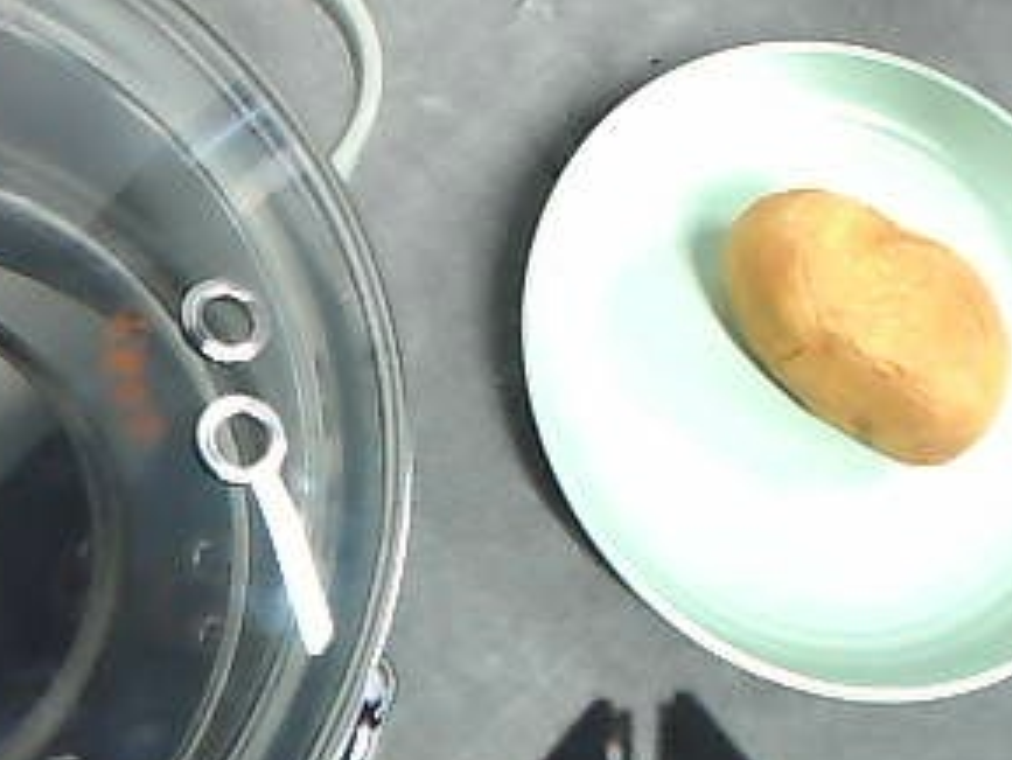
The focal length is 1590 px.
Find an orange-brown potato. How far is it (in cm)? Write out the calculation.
Position in the image: (873, 323)
Edges: (725, 247), (1002, 398)
Apparent size = sqrt((1002 - 725)^2 + (398 - 247)^2) = 315 px
Real size ≈ 9.1 cm
Distance from the camera = focal length * real size / apparent size = 1590 * 9.1 / 315 = 45.9 cm
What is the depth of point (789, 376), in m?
0.462
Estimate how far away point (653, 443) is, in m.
0.467
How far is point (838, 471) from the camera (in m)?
0.478
